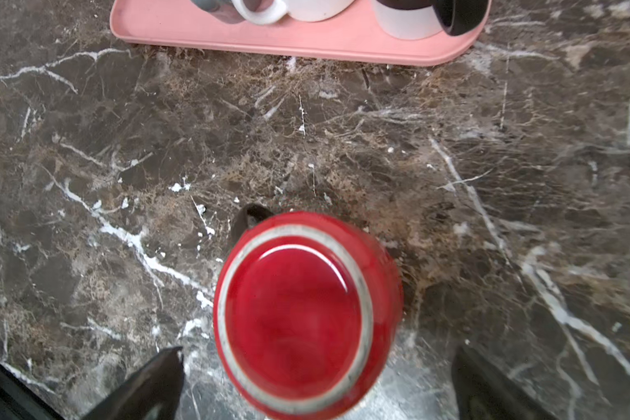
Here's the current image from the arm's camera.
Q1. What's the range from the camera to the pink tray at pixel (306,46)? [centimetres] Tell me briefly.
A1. Depth: 23.6 centimeters.

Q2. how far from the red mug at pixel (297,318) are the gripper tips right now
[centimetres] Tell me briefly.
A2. roughly 2.4 centimeters

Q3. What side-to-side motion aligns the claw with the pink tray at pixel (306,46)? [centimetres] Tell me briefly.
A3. Around 0.5 centimeters to the left.

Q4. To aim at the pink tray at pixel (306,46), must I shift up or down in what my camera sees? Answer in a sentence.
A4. Move up in the image.

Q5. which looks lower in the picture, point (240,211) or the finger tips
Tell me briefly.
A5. The finger tips are lower in the picture.

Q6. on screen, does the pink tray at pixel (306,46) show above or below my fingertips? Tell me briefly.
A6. The pink tray at pixel (306,46) appears above the fingertips in the picture.

